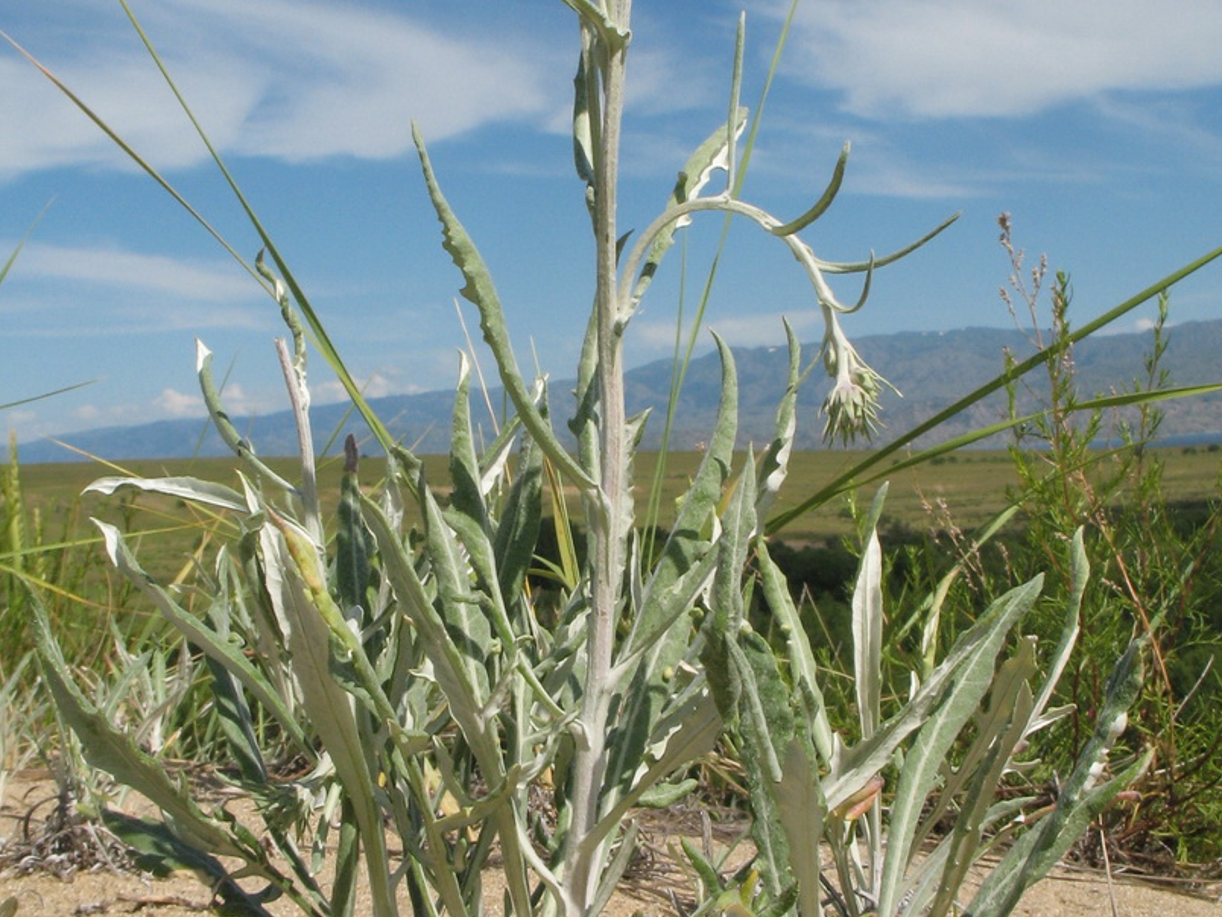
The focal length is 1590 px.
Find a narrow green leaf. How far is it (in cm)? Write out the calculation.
Position in the image: (493, 323)
Edges: (412, 136), (570, 481)
Span in pixels = √((570 - 412)² + (481 - 136)²) = 379 px
Real span ≈ 10.5 cm
Depth = focal length · real span / span in pixels = 1590 · 10.5 / 379 = 44.1 cm
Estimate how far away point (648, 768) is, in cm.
45.2
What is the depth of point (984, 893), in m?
0.455
